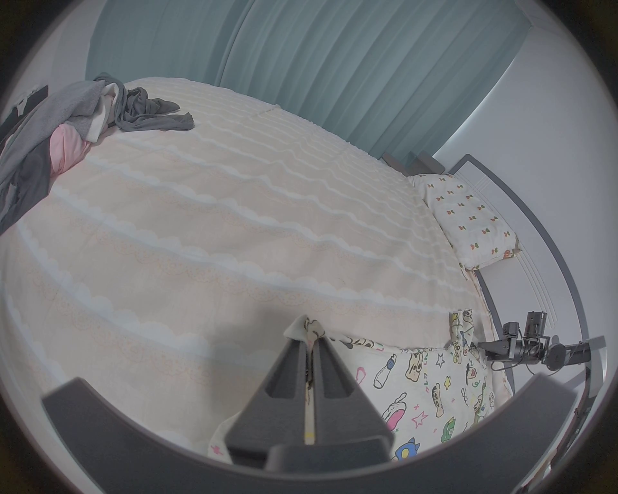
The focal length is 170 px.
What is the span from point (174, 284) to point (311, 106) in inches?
48.18

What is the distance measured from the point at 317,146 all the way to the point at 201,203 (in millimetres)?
440

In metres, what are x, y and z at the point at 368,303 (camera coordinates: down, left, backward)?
(0.071, -0.076, -0.197)

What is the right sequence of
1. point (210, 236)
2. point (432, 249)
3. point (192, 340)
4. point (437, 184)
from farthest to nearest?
point (437, 184) → point (432, 249) → point (210, 236) → point (192, 340)

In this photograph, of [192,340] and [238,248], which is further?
[238,248]

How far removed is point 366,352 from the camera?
0.14 metres

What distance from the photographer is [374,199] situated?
1.384 ft

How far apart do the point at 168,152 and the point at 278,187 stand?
191 mm

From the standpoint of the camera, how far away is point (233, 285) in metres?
0.14

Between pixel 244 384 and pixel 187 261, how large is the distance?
113mm

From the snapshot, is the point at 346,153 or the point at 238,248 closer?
the point at 238,248

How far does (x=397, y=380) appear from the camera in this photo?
13.8cm

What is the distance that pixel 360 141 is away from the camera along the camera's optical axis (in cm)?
108.0

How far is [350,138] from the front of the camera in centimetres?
106.7

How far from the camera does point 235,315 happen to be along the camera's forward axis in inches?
4.96

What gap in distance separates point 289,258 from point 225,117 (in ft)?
1.46

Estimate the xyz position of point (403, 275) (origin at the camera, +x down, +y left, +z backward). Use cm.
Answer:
(5.0, -17.1, -27.3)

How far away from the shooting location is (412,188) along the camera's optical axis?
2.565ft

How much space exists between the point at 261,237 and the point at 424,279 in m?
0.33

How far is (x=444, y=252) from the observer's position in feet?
1.60

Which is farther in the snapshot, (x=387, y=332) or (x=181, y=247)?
(x=387, y=332)

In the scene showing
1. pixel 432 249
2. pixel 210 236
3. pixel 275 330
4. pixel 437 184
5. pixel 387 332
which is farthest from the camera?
pixel 437 184

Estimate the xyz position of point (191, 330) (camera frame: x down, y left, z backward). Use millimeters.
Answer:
(63, 89, -103)
